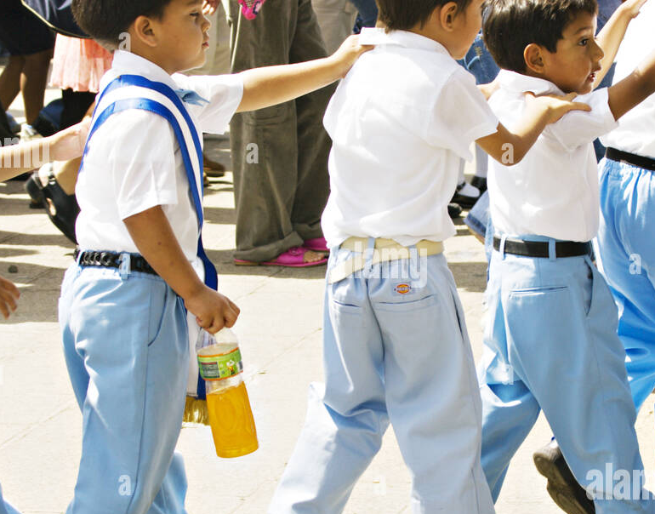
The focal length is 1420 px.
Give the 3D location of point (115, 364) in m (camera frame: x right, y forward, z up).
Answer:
(-0.48, 3.24, -0.24)

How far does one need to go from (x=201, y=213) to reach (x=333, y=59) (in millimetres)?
547

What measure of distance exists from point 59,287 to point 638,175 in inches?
138

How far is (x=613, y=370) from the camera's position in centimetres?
362

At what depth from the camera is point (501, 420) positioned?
12.3 feet

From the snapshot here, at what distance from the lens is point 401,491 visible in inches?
164

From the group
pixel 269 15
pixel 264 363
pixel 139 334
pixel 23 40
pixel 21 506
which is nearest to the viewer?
pixel 139 334

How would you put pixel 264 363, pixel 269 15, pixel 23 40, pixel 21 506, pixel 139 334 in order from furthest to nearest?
pixel 23 40 > pixel 269 15 > pixel 264 363 > pixel 21 506 > pixel 139 334

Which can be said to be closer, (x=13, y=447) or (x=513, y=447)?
(x=513, y=447)

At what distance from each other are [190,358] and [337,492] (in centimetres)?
51

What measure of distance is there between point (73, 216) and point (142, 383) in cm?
336

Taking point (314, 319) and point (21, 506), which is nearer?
point (21, 506)

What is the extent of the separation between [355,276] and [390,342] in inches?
7.2

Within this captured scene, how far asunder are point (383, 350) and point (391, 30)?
0.79m

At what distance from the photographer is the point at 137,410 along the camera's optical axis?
3243 millimetres

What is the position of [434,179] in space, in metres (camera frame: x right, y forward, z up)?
(0.26, 3.41, 0.18)

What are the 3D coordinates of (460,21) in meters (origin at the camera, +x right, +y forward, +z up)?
(0.32, 3.46, 0.57)

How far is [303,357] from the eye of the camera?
5.44m

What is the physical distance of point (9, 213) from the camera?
807cm

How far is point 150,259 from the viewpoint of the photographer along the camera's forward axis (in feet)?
10.4

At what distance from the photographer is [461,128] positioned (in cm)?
334

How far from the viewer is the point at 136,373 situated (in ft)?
10.6

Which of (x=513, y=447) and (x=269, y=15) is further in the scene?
(x=269, y=15)
